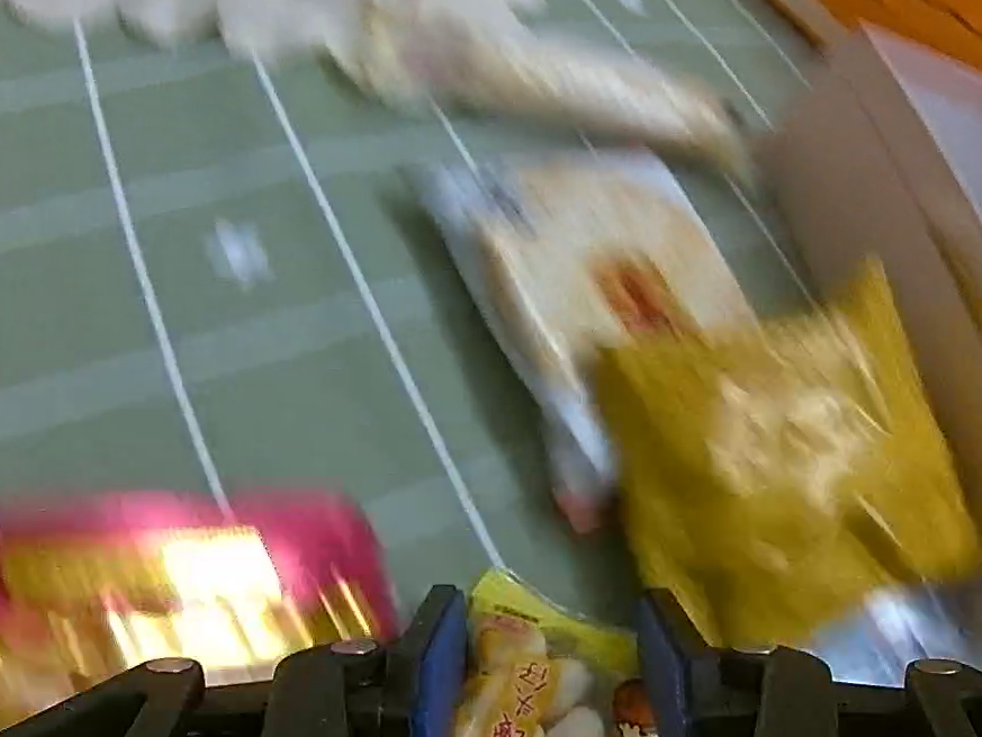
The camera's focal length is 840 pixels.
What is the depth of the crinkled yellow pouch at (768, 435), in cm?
18.5
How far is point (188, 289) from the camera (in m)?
0.181
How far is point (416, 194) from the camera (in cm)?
21.9
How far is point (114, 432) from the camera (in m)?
0.158
